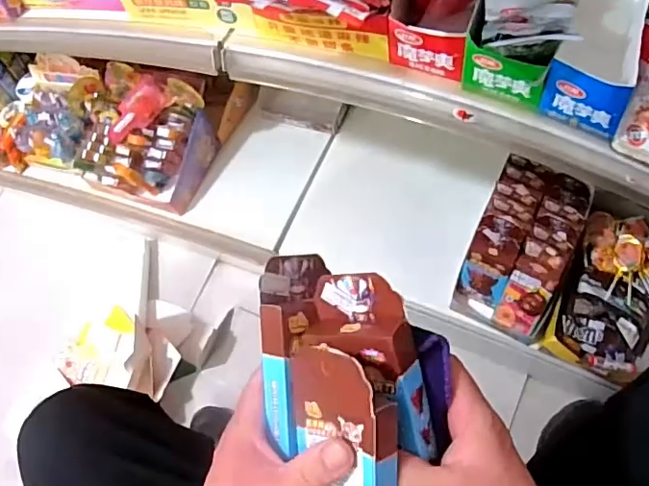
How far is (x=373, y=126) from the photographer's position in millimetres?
939

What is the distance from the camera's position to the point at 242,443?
0.337m

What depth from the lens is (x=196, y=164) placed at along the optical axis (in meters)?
0.945

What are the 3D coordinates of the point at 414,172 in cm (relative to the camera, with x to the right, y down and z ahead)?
(13.4, -10.8, 87.4)

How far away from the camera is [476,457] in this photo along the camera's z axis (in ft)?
1.021

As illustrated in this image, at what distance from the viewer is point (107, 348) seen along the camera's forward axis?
975 millimetres

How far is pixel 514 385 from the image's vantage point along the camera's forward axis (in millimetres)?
933

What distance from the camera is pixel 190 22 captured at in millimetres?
582

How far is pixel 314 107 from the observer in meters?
0.974

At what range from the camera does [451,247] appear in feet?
2.744
